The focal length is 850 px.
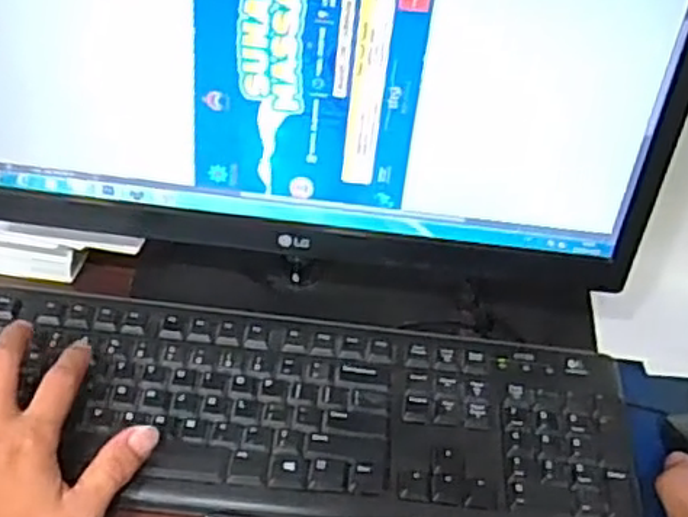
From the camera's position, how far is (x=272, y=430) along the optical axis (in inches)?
19.97

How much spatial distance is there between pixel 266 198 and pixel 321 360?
0.363 feet

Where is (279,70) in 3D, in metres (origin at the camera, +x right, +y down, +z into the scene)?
(-0.038, -0.107, 0.505)

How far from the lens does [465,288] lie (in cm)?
63.4

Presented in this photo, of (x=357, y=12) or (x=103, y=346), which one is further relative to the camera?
(x=103, y=346)

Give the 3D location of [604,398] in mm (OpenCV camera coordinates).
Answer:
(168, 92, 551)

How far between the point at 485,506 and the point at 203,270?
0.276m

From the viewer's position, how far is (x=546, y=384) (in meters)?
0.556

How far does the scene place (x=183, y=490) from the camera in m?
0.478

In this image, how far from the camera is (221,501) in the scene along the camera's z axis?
18.73 inches

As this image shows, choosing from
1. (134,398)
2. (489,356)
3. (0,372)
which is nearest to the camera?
(0,372)

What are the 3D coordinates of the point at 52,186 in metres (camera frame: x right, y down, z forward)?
(-0.189, -0.045, 0.555)

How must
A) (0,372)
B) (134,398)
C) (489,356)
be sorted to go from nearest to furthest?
(0,372) < (134,398) < (489,356)

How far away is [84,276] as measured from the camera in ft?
2.113

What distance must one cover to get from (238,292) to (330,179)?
147 mm

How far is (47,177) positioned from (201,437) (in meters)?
0.199

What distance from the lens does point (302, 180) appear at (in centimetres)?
54.1

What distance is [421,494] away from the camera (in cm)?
48.6

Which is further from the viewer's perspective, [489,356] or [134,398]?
[489,356]

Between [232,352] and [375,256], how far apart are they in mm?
142

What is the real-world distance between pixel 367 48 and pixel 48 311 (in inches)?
10.57

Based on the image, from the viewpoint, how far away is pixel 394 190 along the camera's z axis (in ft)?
1.765

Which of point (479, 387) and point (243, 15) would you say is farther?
point (479, 387)
